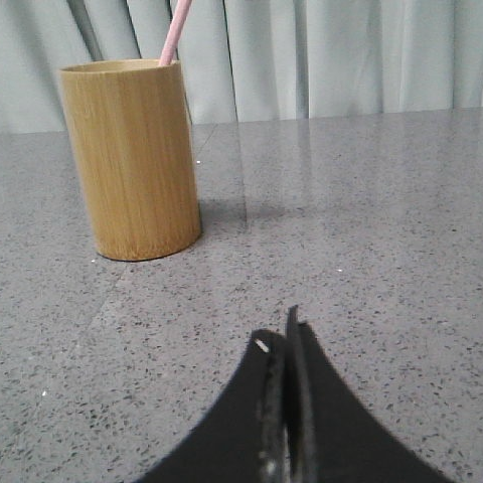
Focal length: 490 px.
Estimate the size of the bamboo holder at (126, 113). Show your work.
Real size ≈ 15.0 cm
Opposite edges: (118, 61), (147, 259)
Apparent size = sqrt((147 - 118)^2 + (259 - 61)^2) = 200 px
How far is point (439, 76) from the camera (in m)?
0.706
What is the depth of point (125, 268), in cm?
34.8
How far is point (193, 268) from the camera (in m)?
0.341
